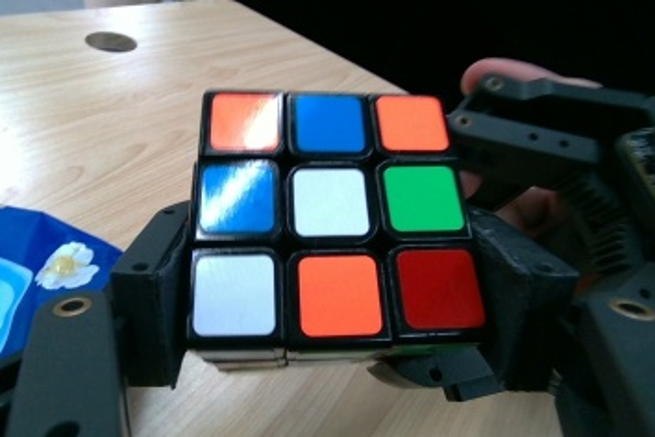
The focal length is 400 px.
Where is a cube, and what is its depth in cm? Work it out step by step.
Pixel: (330, 223)
Edge pixels: (191, 229), (469, 229)
Size in pixels = 469 - 191 = 278 px
Real size ≈ 5.7 cm
Depth = focal length * real size / size in pixels = 400 * 5.7 / 278 = 8.2 cm
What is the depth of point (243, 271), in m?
0.079
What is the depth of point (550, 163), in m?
0.131
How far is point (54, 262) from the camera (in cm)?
15.0
